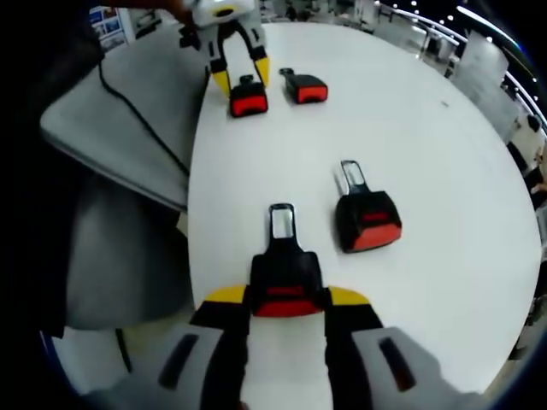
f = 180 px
### Please verify whether the lens is less than 10 centimetres from the spot at (361, 115). Yes or no?
no

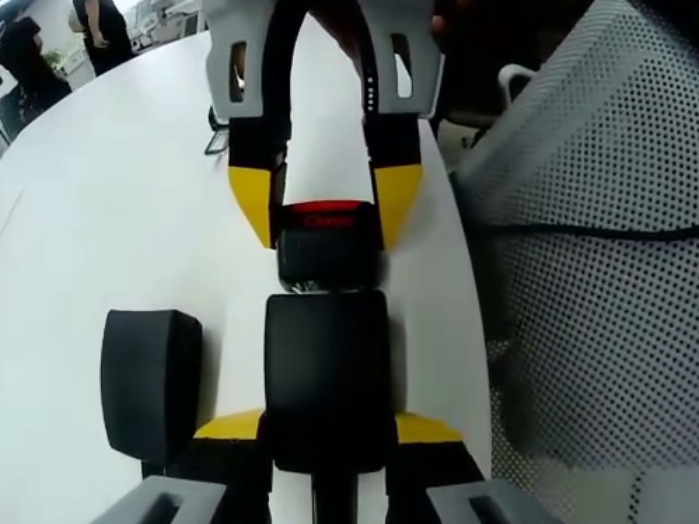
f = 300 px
### Please verify whether the lens is less than 30 centimetres from the spot at (216, 322). Yes or no?
yes

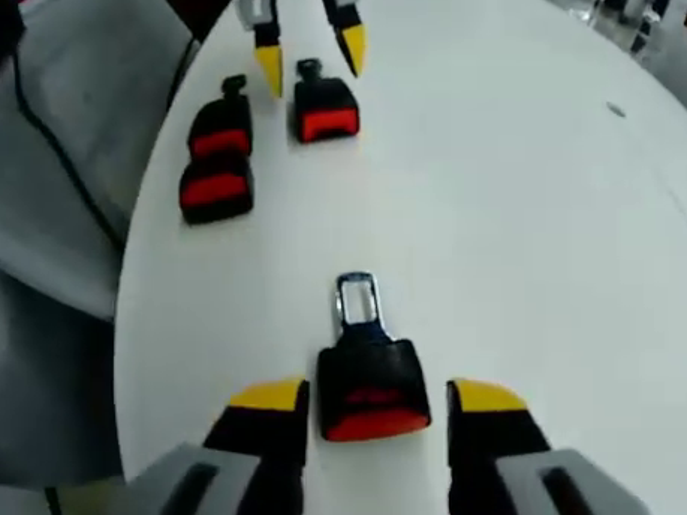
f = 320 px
### Please verify whether the lens is less than 10 centimetres from the spot at (413, 187). Yes or no?
no

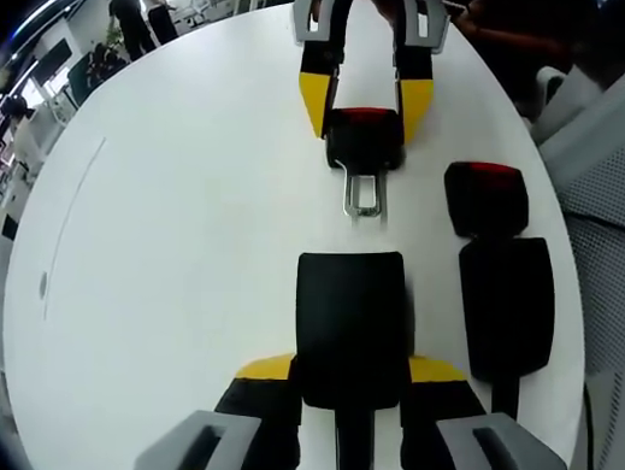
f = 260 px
### Please verify whether the lens is less than 20 centimetres from the spot at (155, 348). Yes or no?
yes

